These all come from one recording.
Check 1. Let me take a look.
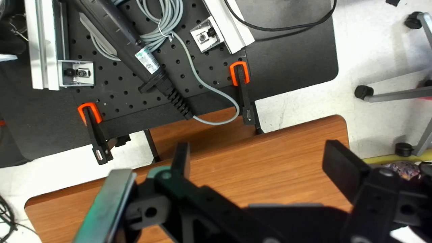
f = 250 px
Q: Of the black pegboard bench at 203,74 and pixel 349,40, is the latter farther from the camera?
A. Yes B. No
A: A
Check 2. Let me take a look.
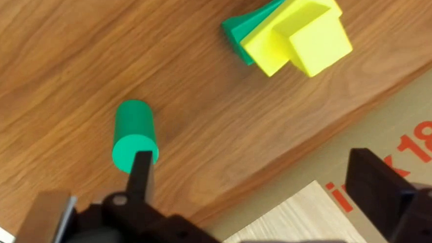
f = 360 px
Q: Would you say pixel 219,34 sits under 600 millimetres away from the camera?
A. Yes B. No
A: A
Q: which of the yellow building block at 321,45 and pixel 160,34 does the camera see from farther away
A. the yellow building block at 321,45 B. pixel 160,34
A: B
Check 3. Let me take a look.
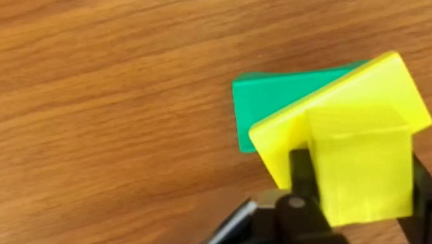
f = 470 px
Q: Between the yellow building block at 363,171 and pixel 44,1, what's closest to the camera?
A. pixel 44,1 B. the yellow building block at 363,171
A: B
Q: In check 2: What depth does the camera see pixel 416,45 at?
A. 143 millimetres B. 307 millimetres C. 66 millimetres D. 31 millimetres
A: B
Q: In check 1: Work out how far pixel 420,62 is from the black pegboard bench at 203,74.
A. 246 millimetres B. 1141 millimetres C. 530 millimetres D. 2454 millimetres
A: B
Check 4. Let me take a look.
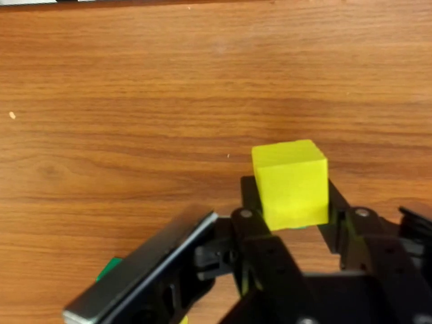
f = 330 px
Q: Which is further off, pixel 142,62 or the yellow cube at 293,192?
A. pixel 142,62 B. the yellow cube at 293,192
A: A
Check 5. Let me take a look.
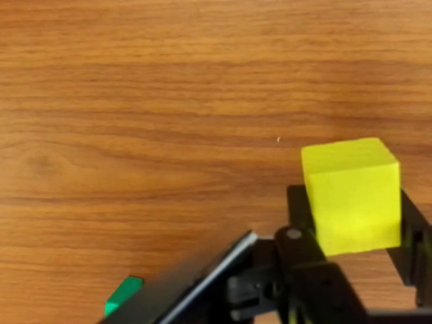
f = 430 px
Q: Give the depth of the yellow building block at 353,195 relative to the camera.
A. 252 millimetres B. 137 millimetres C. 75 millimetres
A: B
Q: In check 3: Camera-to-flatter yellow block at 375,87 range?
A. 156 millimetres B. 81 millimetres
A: A
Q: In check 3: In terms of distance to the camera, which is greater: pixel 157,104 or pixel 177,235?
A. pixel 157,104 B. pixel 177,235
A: A
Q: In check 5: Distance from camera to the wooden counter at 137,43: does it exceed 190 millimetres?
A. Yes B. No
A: A
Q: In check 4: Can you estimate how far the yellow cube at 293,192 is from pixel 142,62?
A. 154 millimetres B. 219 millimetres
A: A
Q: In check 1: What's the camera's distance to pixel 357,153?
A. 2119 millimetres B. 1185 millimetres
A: B
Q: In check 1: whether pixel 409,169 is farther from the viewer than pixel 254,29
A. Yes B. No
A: A
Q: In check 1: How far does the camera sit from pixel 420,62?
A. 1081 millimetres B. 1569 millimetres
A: A
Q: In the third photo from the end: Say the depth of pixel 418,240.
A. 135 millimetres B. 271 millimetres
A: A
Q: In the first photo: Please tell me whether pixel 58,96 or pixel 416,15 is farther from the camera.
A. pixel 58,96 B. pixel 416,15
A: B
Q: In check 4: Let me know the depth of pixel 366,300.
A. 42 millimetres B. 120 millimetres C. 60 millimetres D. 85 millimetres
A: D
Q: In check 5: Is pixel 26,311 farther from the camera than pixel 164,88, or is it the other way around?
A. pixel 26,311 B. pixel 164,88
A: A
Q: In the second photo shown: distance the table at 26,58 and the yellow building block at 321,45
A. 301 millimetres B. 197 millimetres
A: B
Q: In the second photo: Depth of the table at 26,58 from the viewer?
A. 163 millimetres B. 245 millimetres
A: B
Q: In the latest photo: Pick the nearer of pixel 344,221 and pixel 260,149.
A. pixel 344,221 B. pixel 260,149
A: A
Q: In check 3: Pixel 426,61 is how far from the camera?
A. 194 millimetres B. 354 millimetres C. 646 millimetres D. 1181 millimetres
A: A
